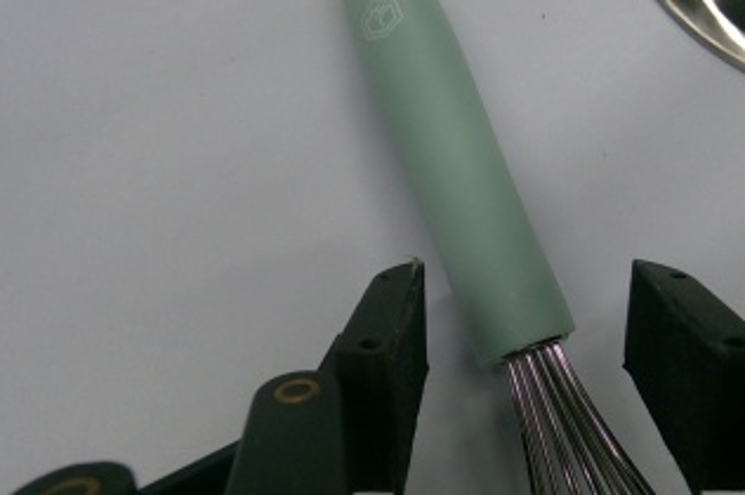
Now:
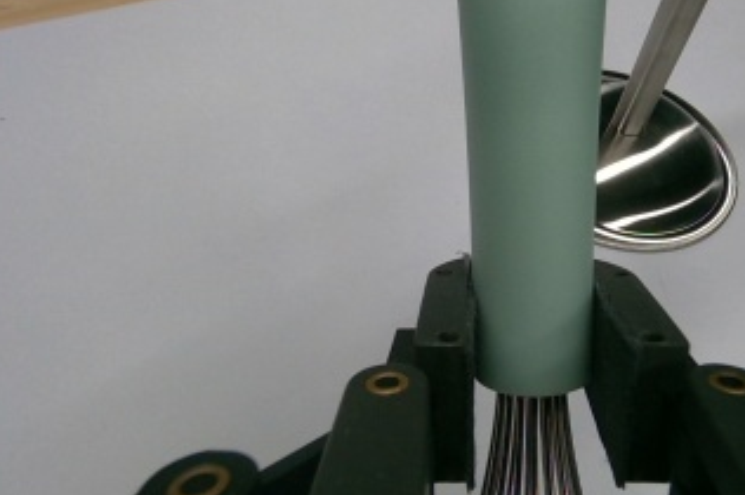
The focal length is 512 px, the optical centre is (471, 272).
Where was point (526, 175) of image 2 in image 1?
moved
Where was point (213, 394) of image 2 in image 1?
[147, 377]
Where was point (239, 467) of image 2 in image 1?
on the gripper
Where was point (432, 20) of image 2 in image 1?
out of view
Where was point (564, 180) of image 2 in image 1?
moved
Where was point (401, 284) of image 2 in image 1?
hidden
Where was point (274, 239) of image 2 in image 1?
[222, 92]
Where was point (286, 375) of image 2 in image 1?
[260, 343]
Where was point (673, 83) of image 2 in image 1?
out of view
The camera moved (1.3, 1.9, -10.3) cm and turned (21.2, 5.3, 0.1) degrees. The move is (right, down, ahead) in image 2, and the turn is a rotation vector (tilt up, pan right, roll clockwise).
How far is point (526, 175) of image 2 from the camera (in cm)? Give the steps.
Same point in image 1: it moved, so can't triangulate
Depth by eye ~ 8.1 cm
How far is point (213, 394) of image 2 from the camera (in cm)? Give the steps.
Same point in image 1: (147, 377)
Lens distortion: small
With the camera's turn undone = (147, 377) rotated by (-21.2, -5.3, -0.1) degrees = (11, 621)
Parallax in y = 621 - 394 = 227 px
Pixels from centre = 621 - 272 = 349 px
Depth = (focal length * move down - pixels from centre * move ahead) / parallax = (512 * 1.9 - 349 * (-10.3)) / 227 = (972.8 - (-3594.7)) / 227 = 4567.5 / 227 = 20.1 cm
